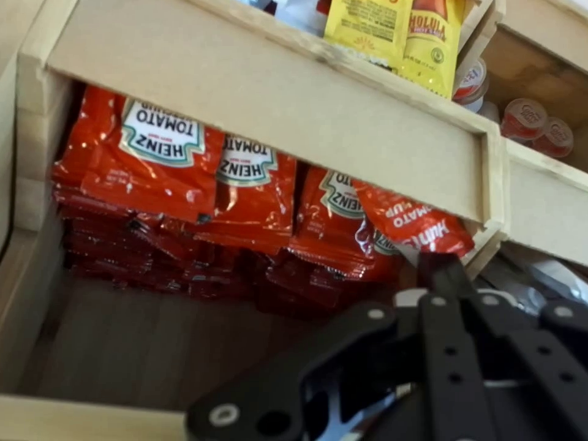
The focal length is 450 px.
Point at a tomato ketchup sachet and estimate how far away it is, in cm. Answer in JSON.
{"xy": [415, 225], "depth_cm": 16.9}
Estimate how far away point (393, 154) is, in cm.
16.7
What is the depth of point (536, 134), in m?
0.34
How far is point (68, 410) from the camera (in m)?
0.10
